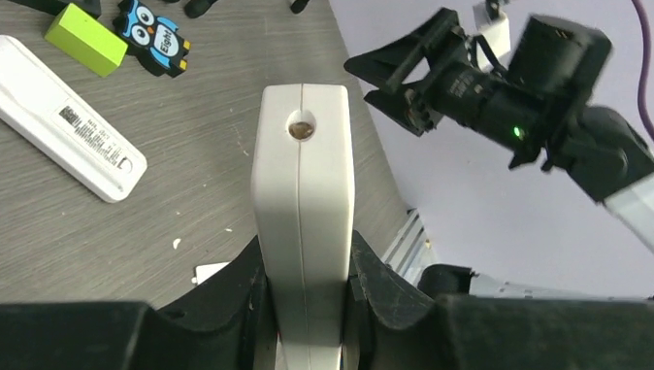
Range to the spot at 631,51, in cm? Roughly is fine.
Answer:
roughly 63 cm
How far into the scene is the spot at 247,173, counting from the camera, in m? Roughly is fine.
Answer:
roughly 0.47 m
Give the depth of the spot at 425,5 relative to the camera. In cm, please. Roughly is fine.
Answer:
roughly 72 cm
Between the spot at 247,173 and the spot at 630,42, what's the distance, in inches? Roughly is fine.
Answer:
roughly 24 in
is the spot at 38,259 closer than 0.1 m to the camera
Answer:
no
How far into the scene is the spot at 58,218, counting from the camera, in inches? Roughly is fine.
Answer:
roughly 11 in
